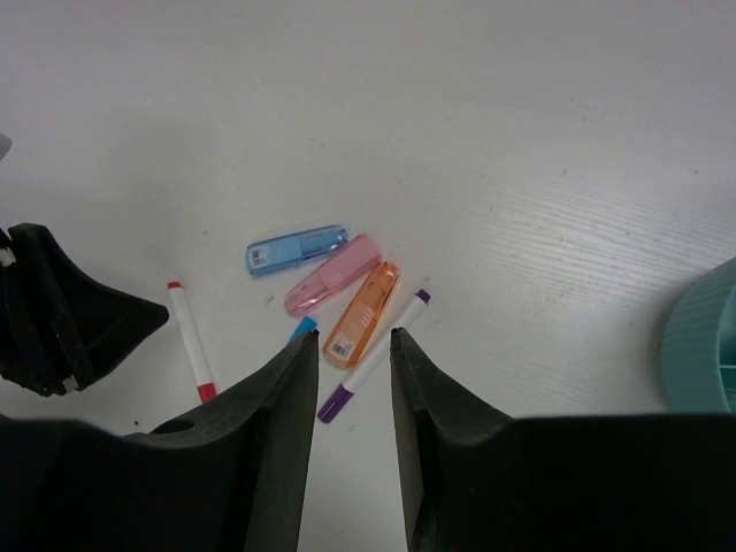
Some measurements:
Question: depth of the spot at pixel (257, 105)
Answer in centimeters. Round it.
Answer: 41 cm

Question: Figure out whether the spot at pixel (253, 378) or the spot at pixel (439, 165) is nearer the camera.
Answer: the spot at pixel (253, 378)

Question: Of the spot at pixel (434, 216) and the spot at pixel (94, 320), is the latter farther from the camera? (Y/N)
Answer: N

Question: What's the z-distance of the spot at pixel (342, 45) from the camera? Answer in centimeters. Round it.
Answer: 40 cm

Question: Compute the depth of the spot at pixel (59, 173) in camera coordinates. Answer in centimeters. Round it.
Answer: 44 cm

